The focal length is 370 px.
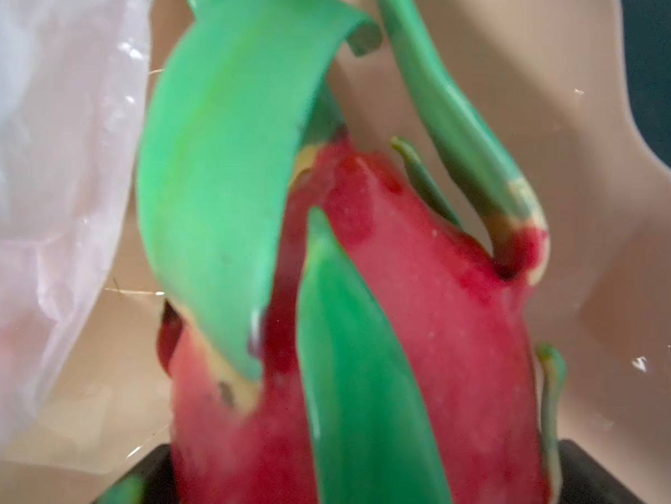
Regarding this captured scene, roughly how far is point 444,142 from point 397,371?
0.052m

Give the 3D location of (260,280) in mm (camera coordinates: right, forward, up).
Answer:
(-12, 63, -4)

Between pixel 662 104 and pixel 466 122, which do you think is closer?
pixel 466 122

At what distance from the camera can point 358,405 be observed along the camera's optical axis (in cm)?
6.0

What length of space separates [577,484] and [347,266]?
6.9 cm

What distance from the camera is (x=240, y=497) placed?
6.7 centimetres

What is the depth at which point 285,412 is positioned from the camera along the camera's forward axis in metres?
0.065

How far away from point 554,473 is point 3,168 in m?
0.119

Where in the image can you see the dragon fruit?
(420, 334)

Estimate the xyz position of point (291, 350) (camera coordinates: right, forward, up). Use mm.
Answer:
(-7, 65, -16)

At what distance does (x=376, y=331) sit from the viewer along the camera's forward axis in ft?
0.204

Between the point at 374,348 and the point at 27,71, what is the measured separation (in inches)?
2.80

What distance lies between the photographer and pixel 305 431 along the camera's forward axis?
6.4cm

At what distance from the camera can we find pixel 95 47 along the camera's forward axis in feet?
0.219

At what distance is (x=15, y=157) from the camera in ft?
0.212

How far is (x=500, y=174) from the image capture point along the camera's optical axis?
82 millimetres

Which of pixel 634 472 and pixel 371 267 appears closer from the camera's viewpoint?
pixel 371 267
